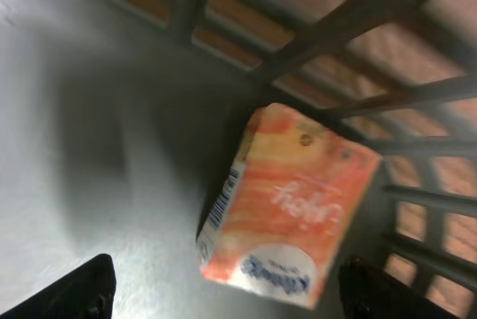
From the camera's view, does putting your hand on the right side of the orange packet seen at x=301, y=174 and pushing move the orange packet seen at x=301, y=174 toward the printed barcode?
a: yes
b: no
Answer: a
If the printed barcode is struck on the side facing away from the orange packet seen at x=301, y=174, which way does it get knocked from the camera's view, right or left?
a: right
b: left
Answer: a
